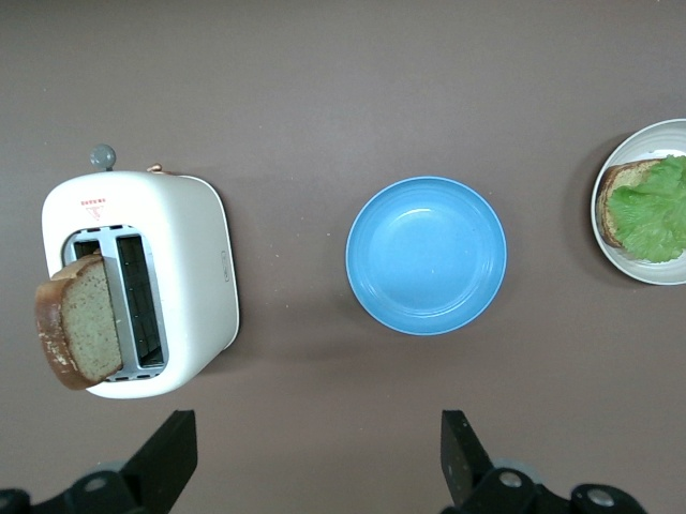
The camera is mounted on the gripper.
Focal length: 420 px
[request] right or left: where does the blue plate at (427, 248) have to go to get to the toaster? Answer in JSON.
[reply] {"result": "left"}
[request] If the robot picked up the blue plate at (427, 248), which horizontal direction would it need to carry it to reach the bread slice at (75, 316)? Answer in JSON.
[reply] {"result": "left"}
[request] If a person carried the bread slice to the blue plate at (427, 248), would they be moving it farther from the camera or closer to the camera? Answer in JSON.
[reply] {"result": "farther"}
